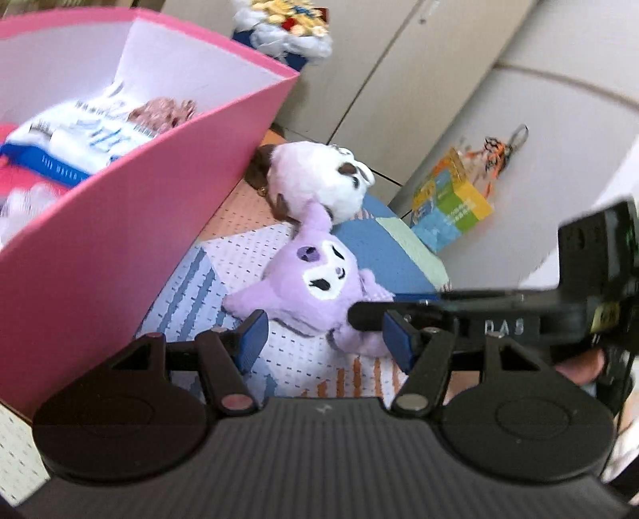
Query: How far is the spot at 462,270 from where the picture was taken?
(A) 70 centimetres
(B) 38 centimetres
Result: (A) 70 centimetres
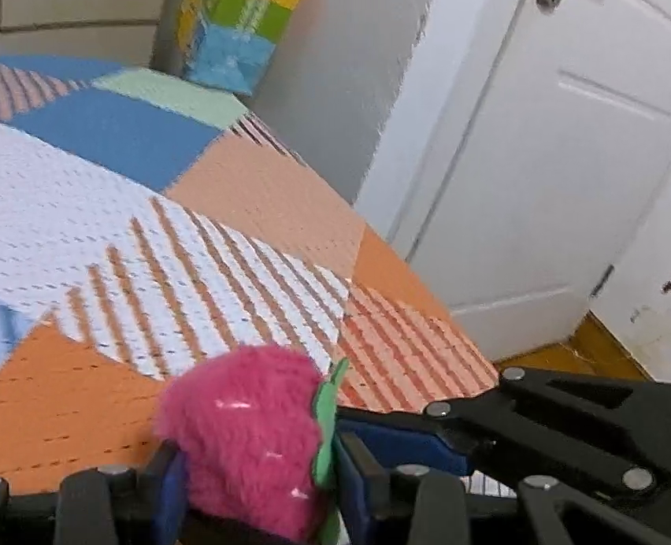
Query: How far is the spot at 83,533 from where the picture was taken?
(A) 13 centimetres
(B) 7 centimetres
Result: (B) 7 centimetres
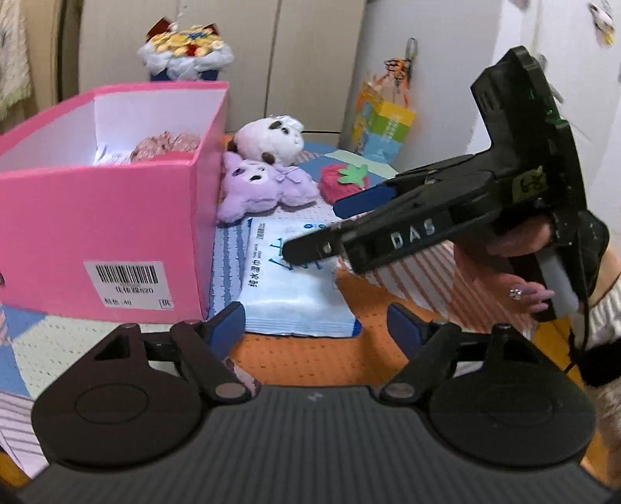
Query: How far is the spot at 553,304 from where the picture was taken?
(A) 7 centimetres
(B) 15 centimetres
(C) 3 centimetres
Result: (B) 15 centimetres
